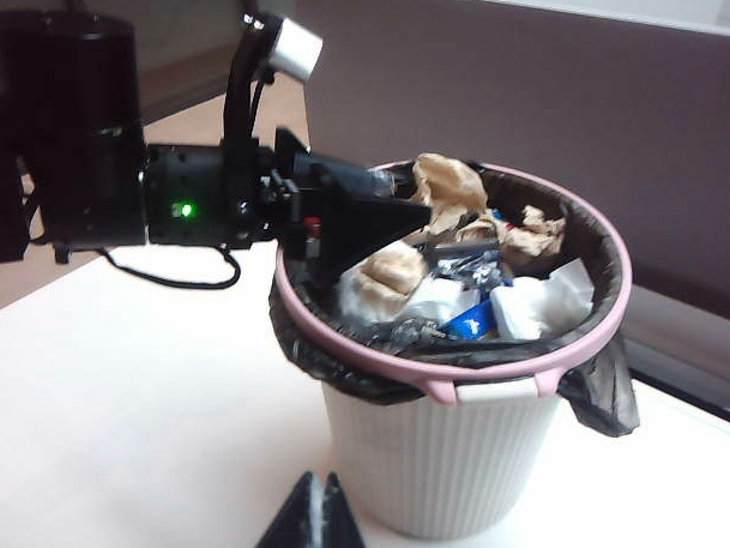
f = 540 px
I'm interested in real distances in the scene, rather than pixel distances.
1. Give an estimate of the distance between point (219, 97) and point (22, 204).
Around 354.8 cm, point to point.
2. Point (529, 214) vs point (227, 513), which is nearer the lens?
I'd say point (529, 214).
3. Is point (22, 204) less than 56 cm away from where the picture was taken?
yes
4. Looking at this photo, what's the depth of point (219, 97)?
It's 353.6 cm away.
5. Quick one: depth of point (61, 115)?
24.3 cm from the camera.
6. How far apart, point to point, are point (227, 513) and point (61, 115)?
That's roughly 40.1 cm.
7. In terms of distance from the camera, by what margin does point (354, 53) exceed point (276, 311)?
42.5 cm.
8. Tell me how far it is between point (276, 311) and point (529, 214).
roughly 22.3 cm
